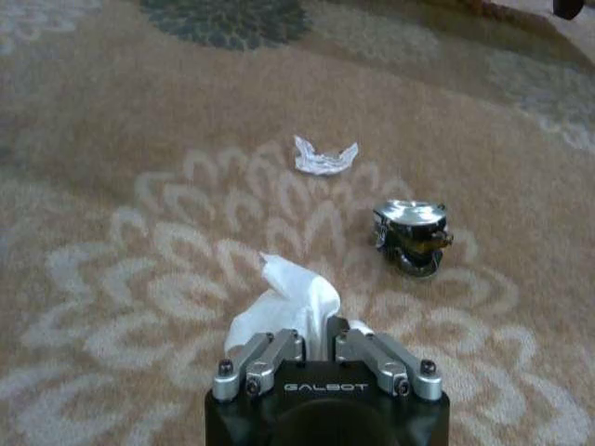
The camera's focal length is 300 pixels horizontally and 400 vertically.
If you measured straight from pixel (247,139) to pixel (495,106) with a ruler, what would you get? (in cm) No need to be exact. Just the number.
Answer: 47
What distance is there between pixel (424,149) and pixel (463,343)? (in cm) No need to be exact. Just the number.
Answer: 24
Taking depth into account, what's the distance between pixel (110,30) and pixel (393,188)? (in cm) No need to be exact. Just the number.
Answer: 51
Quick one: depth of pixel (424,149)? (in cm) No need to be exact. Just the number.
Answer: 44
